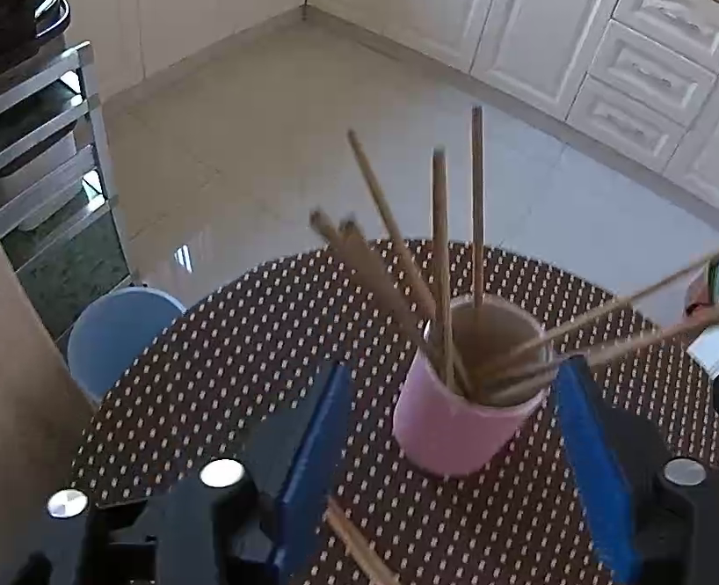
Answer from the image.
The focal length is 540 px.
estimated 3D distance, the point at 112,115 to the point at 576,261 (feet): 4.9
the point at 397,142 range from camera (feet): 5.4
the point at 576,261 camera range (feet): 4.7
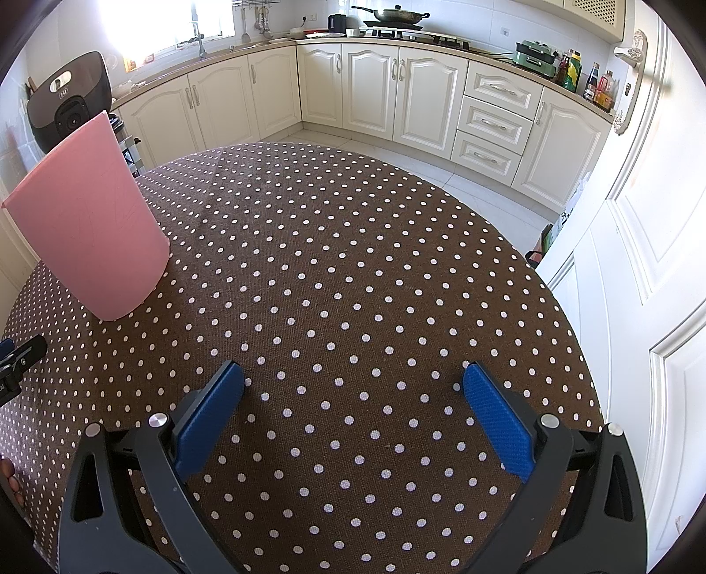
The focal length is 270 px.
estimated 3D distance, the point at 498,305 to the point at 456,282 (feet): 0.1
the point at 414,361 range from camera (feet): 0.4
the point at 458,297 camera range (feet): 0.5
